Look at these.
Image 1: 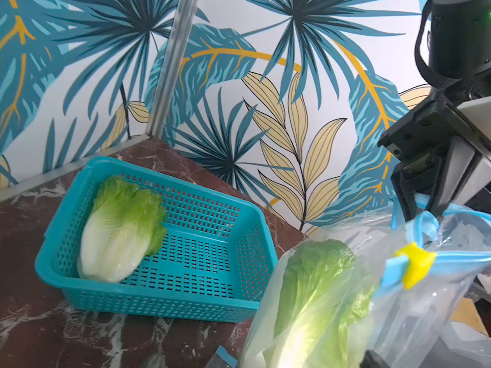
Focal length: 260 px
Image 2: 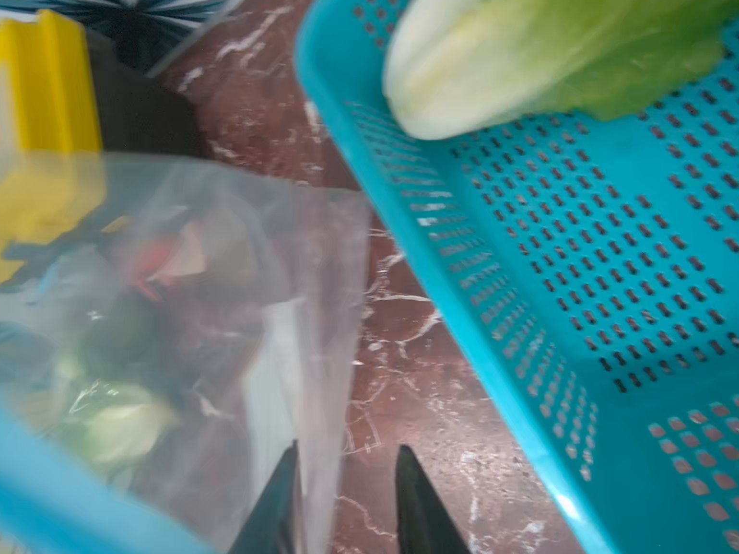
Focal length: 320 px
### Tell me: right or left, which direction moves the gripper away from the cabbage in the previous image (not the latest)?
right

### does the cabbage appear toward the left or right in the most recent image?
right

